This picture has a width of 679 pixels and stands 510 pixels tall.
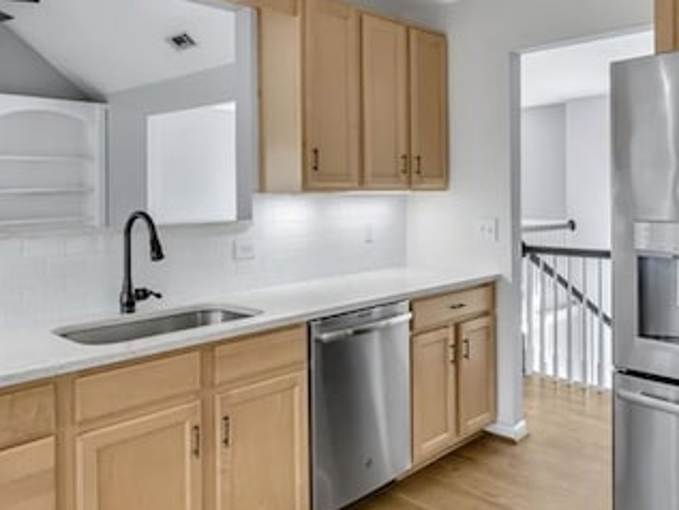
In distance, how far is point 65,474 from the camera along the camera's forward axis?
2.00m

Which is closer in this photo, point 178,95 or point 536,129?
point 178,95

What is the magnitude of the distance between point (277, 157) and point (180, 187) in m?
0.50

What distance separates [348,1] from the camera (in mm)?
3533

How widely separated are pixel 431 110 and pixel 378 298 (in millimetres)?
1358

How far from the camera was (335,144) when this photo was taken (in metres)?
3.23

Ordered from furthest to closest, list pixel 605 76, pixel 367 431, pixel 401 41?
pixel 605 76
pixel 401 41
pixel 367 431

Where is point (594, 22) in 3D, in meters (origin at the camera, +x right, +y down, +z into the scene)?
(1.28, -1.17, 3.20)

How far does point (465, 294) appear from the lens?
11.7 feet

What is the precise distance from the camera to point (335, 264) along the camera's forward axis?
12.2ft

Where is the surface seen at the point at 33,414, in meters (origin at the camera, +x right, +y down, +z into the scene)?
(-0.87, 0.45, 1.92)

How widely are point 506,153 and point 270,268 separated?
1.46 meters

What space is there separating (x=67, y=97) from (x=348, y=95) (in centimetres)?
135

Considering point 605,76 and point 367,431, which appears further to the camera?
point 605,76

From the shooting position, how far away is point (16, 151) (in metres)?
2.39

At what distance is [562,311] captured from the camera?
4.99m

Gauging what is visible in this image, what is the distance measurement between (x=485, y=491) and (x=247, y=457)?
130cm

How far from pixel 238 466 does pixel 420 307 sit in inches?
47.7

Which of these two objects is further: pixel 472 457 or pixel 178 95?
pixel 472 457

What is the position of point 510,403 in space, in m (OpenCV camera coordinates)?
(0.97, 0.83, 3.81)

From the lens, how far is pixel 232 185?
317cm

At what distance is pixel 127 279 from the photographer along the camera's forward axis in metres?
2.63

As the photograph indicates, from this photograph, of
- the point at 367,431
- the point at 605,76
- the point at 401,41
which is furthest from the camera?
the point at 605,76
